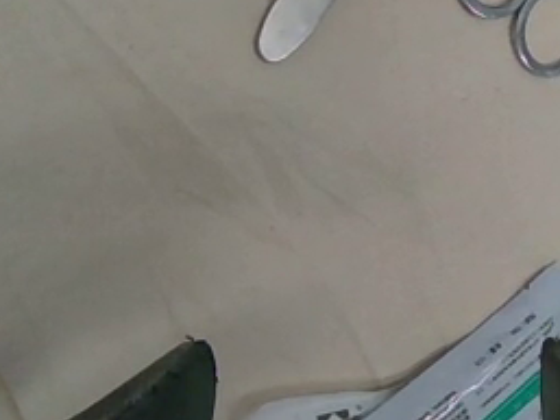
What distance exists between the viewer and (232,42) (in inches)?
8.31

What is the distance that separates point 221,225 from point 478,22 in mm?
91

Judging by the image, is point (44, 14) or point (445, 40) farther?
point (445, 40)

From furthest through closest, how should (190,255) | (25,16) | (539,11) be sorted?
(539,11) → (190,255) → (25,16)

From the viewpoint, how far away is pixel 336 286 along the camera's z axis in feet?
0.767

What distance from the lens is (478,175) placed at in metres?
0.243

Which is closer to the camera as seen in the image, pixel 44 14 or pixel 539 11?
pixel 44 14

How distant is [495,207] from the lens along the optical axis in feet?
0.812

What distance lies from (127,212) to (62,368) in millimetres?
40

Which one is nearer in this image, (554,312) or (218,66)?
(218,66)

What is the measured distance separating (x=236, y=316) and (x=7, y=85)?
0.256ft

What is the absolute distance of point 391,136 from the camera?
0.231 metres

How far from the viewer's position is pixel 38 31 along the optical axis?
0.644 feet

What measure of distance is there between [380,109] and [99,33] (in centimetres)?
7.4

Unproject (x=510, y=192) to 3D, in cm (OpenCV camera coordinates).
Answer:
(6.9, -0.5, 24.8)

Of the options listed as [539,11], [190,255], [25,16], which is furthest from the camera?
[539,11]

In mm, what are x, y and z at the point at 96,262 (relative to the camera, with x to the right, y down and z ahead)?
(-42, 12, 210)

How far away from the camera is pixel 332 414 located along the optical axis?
0.238 meters

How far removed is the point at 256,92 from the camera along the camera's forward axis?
21.5 cm

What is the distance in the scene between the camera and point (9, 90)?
19.6 cm

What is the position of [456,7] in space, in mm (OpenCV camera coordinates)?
(49, -56, 231)

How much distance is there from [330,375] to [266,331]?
0.024m

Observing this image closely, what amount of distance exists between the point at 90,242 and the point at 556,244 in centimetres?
13.9
